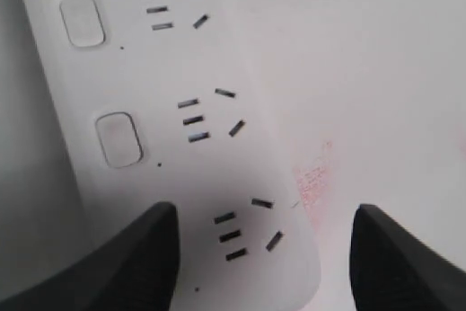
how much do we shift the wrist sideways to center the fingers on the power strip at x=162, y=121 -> 3.4 centimeters left, roughly.
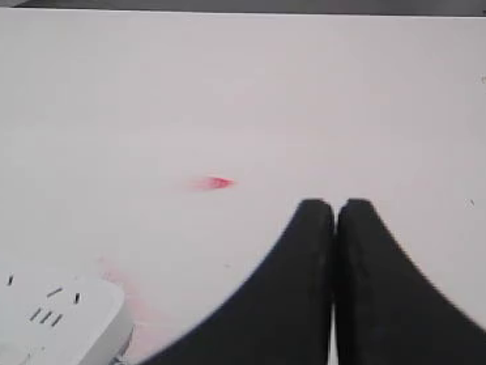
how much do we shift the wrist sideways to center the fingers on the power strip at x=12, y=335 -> 14.5 centimeters left, roughly.
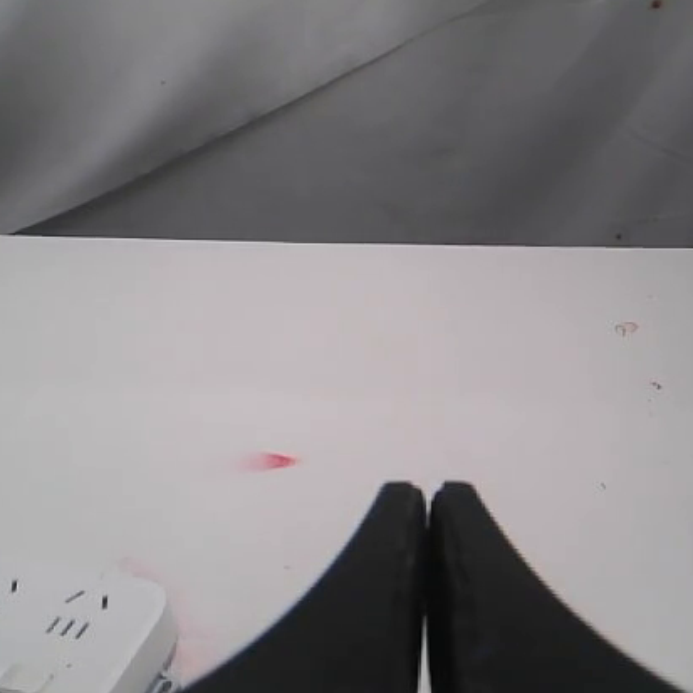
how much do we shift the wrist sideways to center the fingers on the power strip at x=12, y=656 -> 14.5 centimeters left, roughly.
